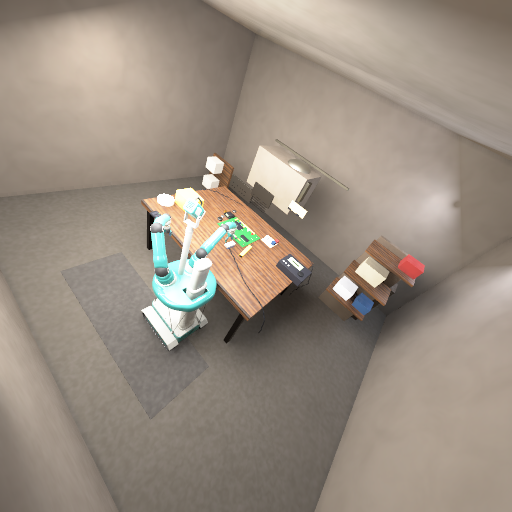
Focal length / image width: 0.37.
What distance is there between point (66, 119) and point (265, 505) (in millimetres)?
4663

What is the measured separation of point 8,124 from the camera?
2.382 metres

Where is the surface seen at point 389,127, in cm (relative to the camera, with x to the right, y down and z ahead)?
(189.0, -181.9, 296.8)

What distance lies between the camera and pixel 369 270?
2599mm

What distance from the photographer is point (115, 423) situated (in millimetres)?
1737

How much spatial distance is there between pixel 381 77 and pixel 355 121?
2.027 metres

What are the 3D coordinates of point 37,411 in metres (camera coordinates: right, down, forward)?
(-0.998, 0.710, 0.958)

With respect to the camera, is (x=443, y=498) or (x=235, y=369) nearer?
(x=443, y=498)

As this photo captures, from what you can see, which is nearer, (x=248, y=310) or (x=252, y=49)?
(x=248, y=310)

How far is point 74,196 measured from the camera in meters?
3.197

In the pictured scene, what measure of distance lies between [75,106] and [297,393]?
446.7 centimetres

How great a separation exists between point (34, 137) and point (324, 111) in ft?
13.252

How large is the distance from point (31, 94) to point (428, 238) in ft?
17.664

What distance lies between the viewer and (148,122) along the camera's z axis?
11.138 ft

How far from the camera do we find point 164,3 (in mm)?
2611

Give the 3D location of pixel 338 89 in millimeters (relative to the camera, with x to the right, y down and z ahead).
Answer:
(1254, -2531, 3187)

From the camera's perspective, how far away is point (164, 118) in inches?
138.87

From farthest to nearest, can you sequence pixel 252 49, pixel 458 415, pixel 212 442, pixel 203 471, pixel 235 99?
pixel 235 99 > pixel 252 49 > pixel 212 442 > pixel 203 471 > pixel 458 415

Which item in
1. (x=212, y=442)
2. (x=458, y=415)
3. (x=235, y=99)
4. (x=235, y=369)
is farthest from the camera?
(x=235, y=99)

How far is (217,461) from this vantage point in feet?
5.910

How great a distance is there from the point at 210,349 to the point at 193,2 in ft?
14.702

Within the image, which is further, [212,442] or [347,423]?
[347,423]

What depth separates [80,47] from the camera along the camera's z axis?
2374mm
